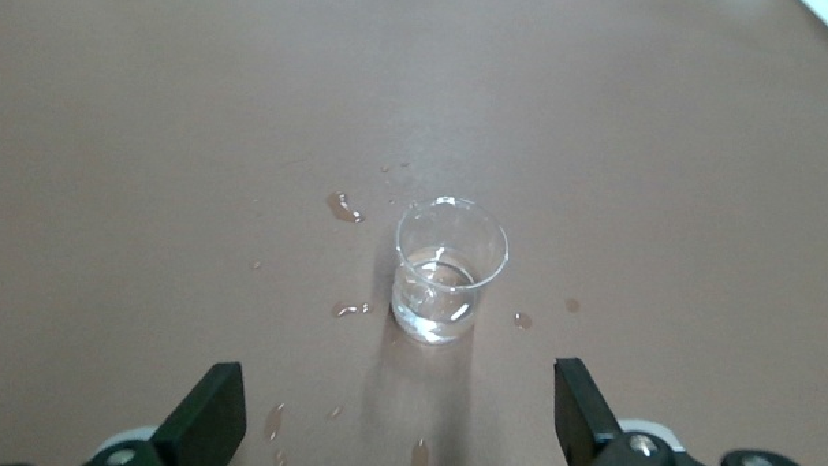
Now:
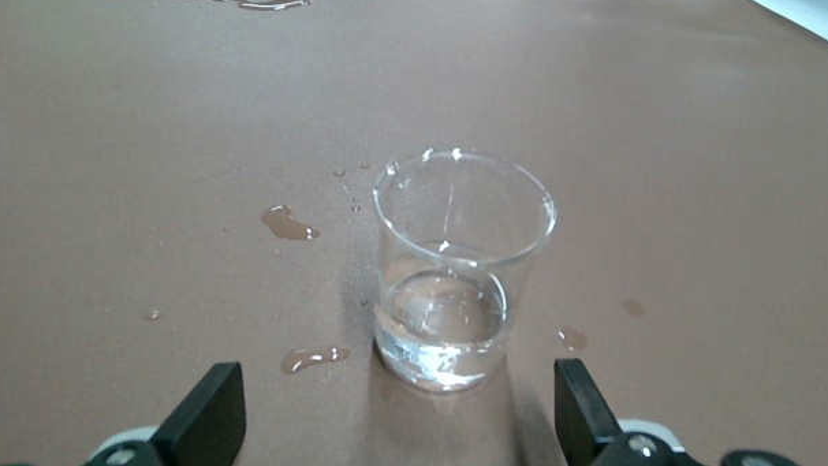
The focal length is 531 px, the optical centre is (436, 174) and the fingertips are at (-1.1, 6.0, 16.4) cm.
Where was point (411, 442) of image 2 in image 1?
[404, 371]
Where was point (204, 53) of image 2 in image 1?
[289, 39]
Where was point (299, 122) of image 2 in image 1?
[360, 117]
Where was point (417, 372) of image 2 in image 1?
[413, 330]
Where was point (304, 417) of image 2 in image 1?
[342, 345]
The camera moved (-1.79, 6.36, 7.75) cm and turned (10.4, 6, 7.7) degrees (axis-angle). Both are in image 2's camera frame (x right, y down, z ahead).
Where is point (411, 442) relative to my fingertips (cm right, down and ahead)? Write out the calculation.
In image 1: (404, 371)
Lens distortion: small
With the camera's turn undone = (404, 371) rotated by (-10.4, -6, -7.7) degrees = (379, 499)
Shift in y = 499 − 442 = 57 px
Pixels from centre = 499 − 174 = 325 px
Depth = (focal length × move down − pixels from centre × move ahead) ÷ shift = (531 × 6.36 − 325 × 7.75) ÷ 57 = (3377.16 − 2518.75) ÷ 57 = 858.41 ÷ 57 = 15.1 cm
Right of the camera = (x − centre x) × depth ÷ focal length = (411 − 436) × 15.1 ÷ 531 = -0.7 cm
Down from the camera = (y − centre y) × depth ÷ focal length = (442 − 174) × 15.1 ÷ 531 = 7.6 cm
From the fingertips = (right, down, depth) − fingertips = (-0.7, 7.6, 15.1) − (-1.1, 6.0, 16.4) = (0.4, 1.6, -1.3) cm
Between the fingers? maybe
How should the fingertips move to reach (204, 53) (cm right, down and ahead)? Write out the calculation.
In image 1: (289, 39)
Lens distortion: small
With the camera's turn undone = (289, 39) rotated by (-10.4, -6, -7.7) degrees = (221, 160)
Shift in y = 160 − 53 = 107 px
Pixels from centre = 160 − 174 = -14 px
Depth = (focal length × move down − pixels from centre × move ahead) ÷ shift = (531 × 6.36 − (-14) × 7.75) ÷ 107 = (3377.16 − (-108.5)) ÷ 107 = 3485.66 ÷ 107 = 32.6 cm
Right of the camera ≈ -14.4 cm
Down from the camera ≈ -7.5 cm
From the fingertips = (right, down, depth) − fingertips = (-14.4, -7.5, 32.6) − (-1.1, 6.0, 16.4) = (-13.3, -13.5, 16.2) cm
Between the fingers? no
